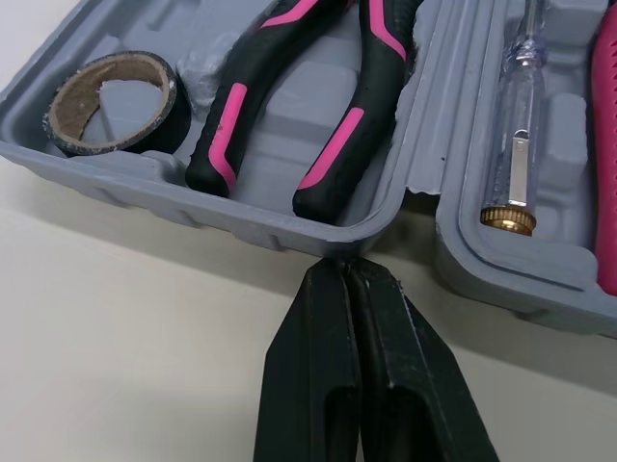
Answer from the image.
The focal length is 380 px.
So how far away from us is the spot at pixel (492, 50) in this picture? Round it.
10 centimeters.
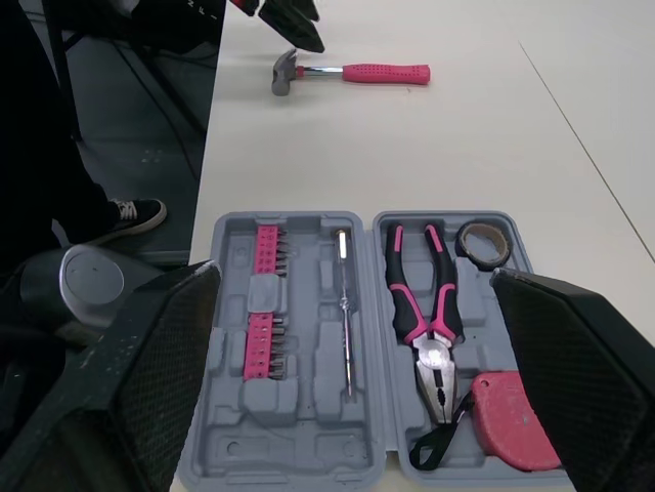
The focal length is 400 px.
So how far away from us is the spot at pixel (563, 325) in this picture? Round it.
7 centimeters.
